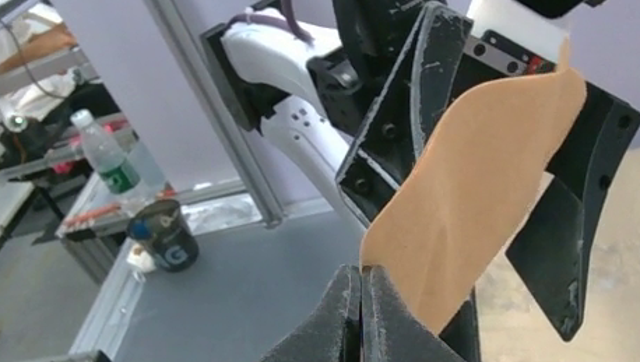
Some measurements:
nearest pick (the spot at pixel (260, 214), the spot at pixel (577, 259)) = spot at pixel (577, 259)
nearest pick (the spot at pixel (282, 58), the spot at pixel (611, 214)) = spot at pixel (282, 58)
nearest pick (the spot at pixel (143, 326), the spot at pixel (579, 32)) = spot at pixel (579, 32)
